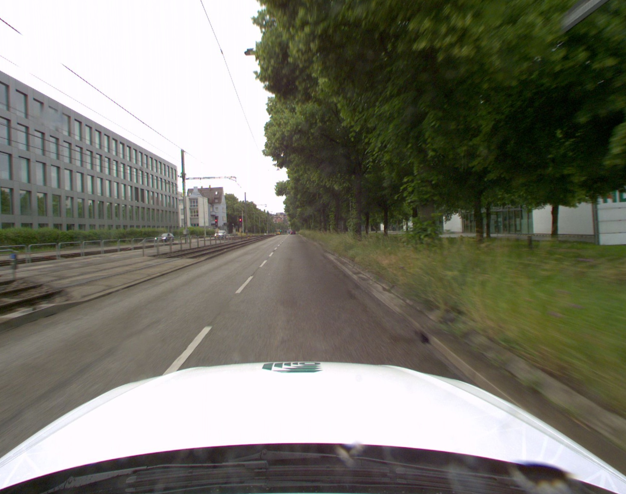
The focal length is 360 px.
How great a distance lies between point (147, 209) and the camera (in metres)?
68.2

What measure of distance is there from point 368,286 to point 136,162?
219 feet

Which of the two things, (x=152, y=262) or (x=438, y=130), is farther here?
(x=152, y=262)

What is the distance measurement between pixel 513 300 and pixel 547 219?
47345 millimetres

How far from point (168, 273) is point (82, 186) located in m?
44.1

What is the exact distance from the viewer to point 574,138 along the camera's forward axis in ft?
34.1

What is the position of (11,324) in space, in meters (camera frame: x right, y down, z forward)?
(-4.82, 1.22, 5.38)

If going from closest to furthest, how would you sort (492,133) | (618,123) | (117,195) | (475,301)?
(475,301)
(618,123)
(492,133)
(117,195)

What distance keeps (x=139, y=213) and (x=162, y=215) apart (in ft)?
40.7

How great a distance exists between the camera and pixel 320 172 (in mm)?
18987

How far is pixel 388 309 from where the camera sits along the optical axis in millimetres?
6423

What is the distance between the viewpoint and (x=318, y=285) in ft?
29.8

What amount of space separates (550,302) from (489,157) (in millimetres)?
10035

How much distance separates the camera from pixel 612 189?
42.8 feet

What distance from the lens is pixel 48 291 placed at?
872 cm

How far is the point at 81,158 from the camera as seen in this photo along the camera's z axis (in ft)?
151

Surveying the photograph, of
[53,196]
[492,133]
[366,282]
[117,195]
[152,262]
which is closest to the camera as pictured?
[366,282]

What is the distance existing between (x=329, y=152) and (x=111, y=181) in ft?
158

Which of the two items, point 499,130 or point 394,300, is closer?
point 394,300

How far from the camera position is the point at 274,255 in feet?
68.4

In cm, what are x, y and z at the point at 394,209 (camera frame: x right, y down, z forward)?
(984, -467, 4471)

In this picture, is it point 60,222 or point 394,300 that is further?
point 60,222

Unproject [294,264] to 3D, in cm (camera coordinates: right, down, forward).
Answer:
(-83, 71, 1461)
